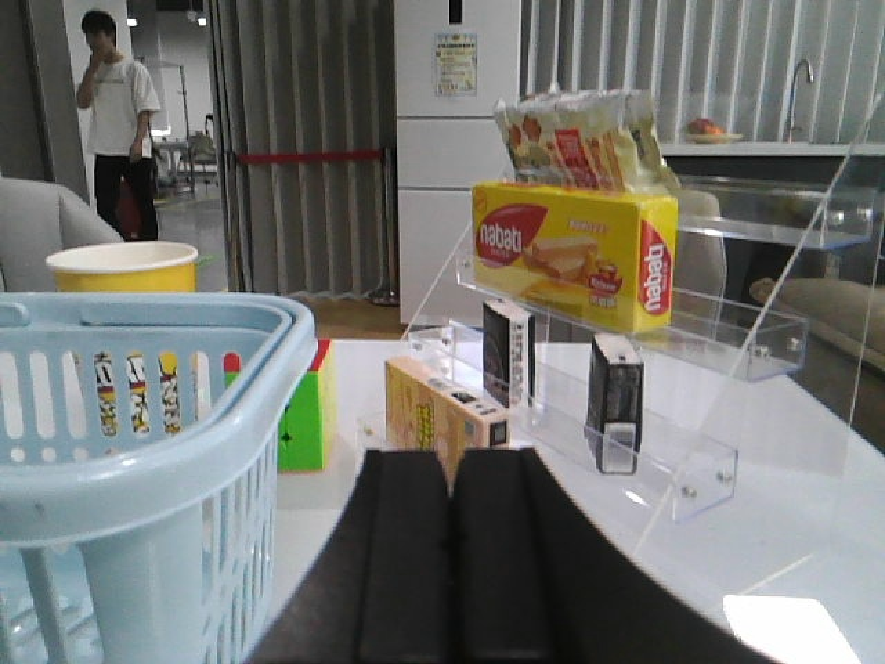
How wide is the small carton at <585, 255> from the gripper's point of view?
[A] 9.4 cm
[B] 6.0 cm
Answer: [A] 9.4 cm
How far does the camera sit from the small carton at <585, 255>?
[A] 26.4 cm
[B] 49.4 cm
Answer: [B] 49.4 cm
